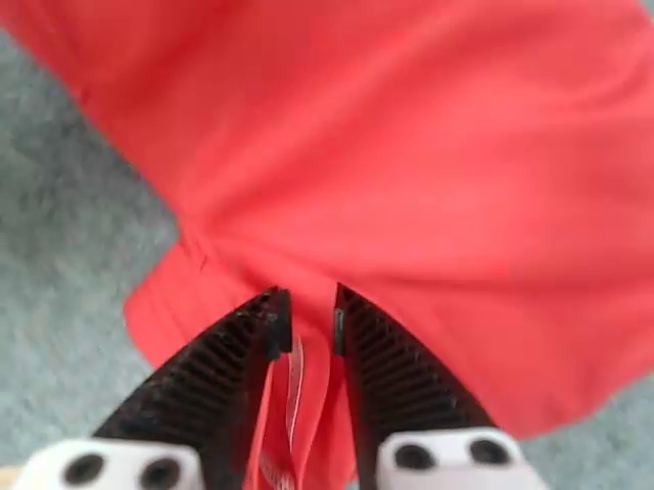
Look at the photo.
The white label strip at (294, 383) and the spot at (478, 207) are 3 inches apart.
The white label strip at (294, 383) appears at a camera distance of 6 inches.
The red shirt at (409, 153) and the spot at (178, 72) are 3 inches apart.
The distance of the spot at (355, 82) from the spot at (100, 102) is about 3 inches.
Measured from the camera, the red shirt at (409, 153) is 6 inches away.
The straight-line distance between the spot at (431, 100) and the spot at (47, 205) is 5 inches.
From the look of it, the spot at (311, 290) is 6 inches from the camera.
